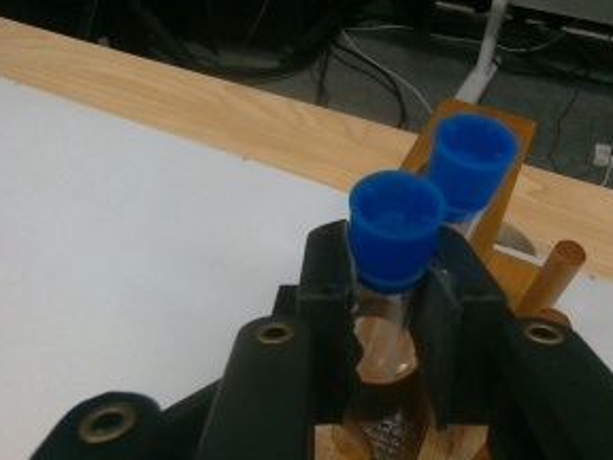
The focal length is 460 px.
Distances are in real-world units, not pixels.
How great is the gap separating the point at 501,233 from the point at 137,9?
1357 mm

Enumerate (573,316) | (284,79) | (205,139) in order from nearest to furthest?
(573,316) → (205,139) → (284,79)

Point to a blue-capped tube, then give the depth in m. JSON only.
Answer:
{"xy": [394, 239], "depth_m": 0.072}

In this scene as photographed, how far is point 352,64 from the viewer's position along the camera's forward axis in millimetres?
1597

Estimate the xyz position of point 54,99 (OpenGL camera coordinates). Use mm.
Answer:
(-177, 92, -338)

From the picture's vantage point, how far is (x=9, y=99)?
0.34m

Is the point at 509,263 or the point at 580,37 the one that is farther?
the point at 580,37

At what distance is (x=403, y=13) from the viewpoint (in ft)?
5.27

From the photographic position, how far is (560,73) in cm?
152.7

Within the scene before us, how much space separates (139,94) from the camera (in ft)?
1.23

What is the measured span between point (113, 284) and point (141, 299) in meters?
0.02

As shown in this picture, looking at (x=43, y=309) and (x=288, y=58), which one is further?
(x=288, y=58)

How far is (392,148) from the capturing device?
32.0 cm

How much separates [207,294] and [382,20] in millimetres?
1839

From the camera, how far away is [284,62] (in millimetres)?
1556

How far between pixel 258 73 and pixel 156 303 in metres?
1.41

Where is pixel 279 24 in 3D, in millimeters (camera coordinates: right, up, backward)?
(-78, 621, -1414)

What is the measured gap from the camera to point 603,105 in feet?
4.59
